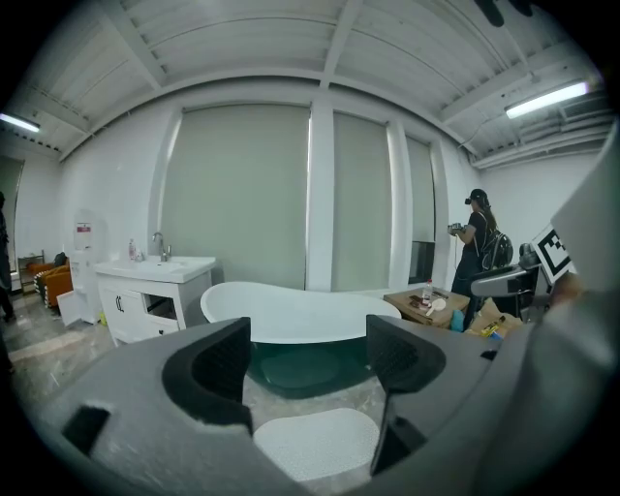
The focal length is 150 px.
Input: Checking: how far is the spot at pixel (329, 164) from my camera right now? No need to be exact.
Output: From where the picture was taken, the spot at pixel (329, 164) is about 129 cm away.
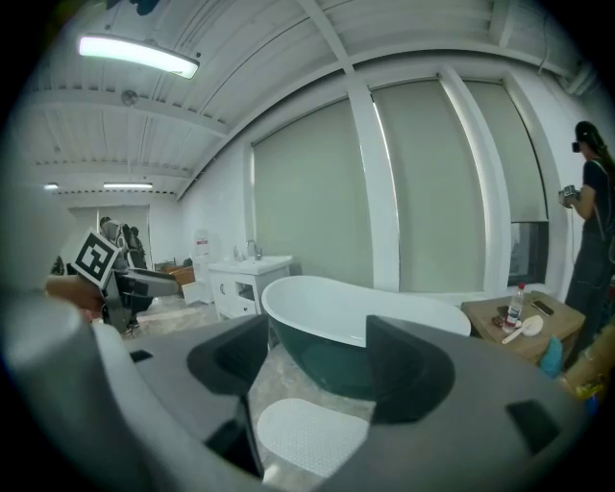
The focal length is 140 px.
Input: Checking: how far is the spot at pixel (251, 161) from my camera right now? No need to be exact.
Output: From where the picture was taken, the spot at pixel (251, 161) is about 197 cm away.
